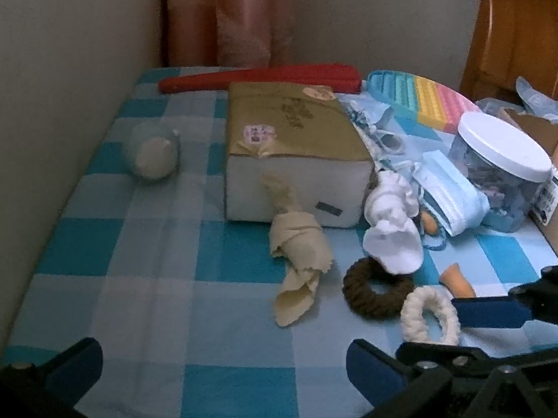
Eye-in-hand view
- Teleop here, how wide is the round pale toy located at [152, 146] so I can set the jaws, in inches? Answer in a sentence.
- Measured across, the round pale toy located at [152, 146] comes to 1.7 inches.
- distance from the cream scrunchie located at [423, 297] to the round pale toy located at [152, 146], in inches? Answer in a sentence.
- Going straight from the cream scrunchie located at [423, 297] to the round pale toy located at [152, 146] covers 8.3 inches.
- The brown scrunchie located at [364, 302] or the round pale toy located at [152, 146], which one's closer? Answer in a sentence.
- Comparing the round pale toy located at [152, 146] and the brown scrunchie located at [364, 302], the smaller distance from the camera belongs to the brown scrunchie.
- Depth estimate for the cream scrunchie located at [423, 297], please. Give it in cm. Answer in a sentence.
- The z-distance from the camera to the cream scrunchie located at [423, 297] is 18.9 centimeters.
